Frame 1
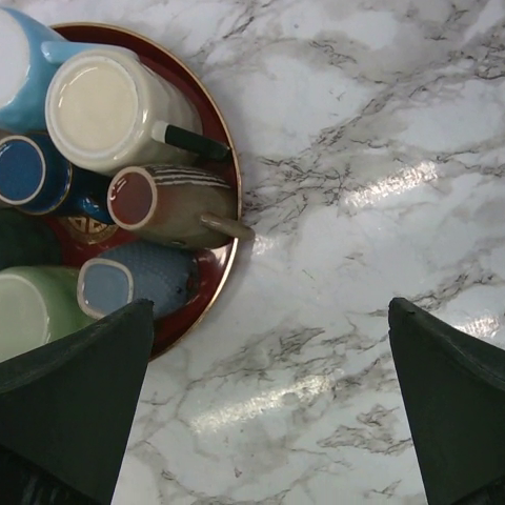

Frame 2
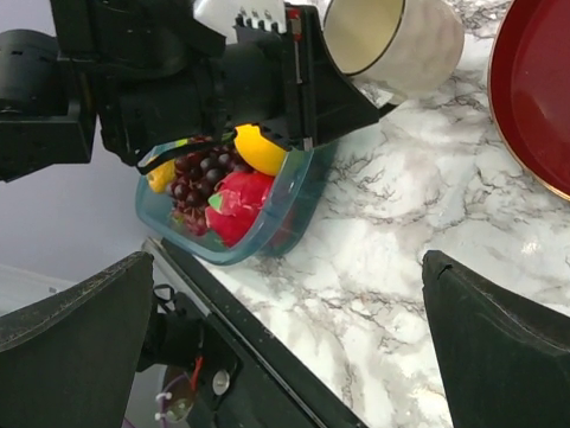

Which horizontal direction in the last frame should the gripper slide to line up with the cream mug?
right

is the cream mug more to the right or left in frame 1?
left

